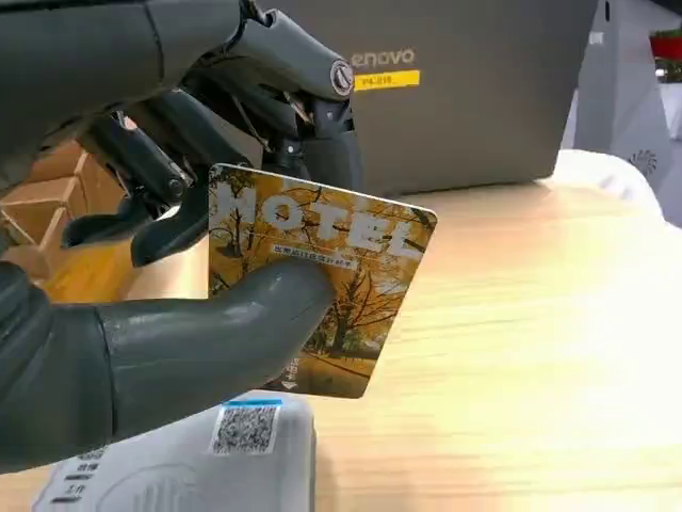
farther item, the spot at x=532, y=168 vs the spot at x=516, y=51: spot at x=532, y=168
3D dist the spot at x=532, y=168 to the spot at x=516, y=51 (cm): 11.1
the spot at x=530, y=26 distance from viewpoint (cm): 35.8
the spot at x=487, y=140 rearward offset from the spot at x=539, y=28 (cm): 5.4
